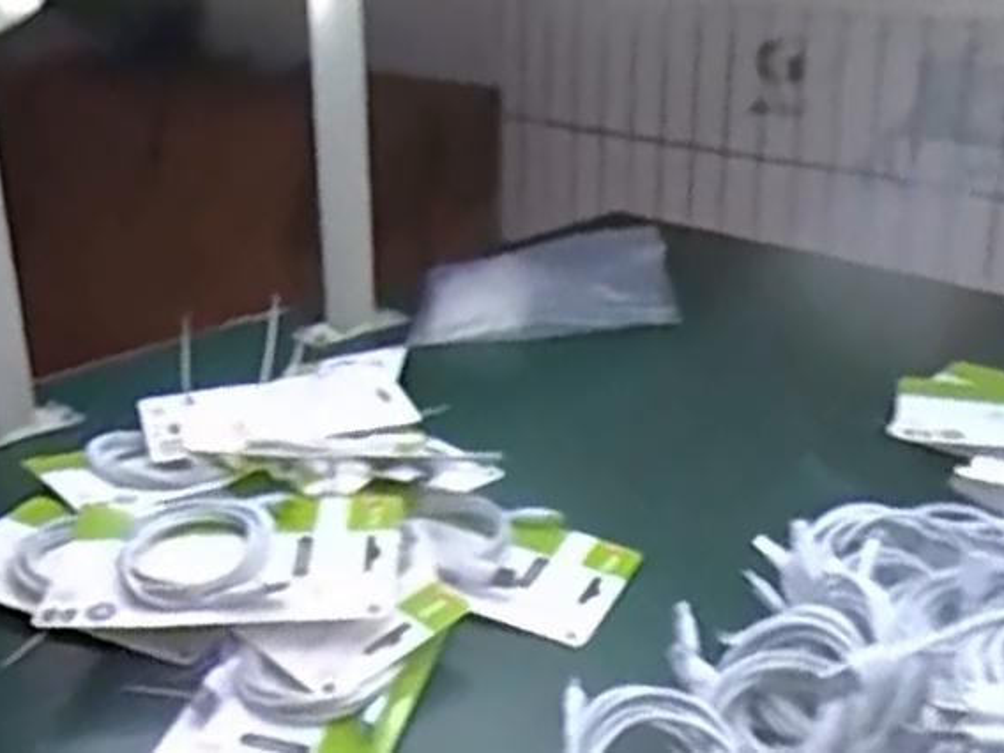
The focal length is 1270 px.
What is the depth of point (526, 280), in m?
1.164
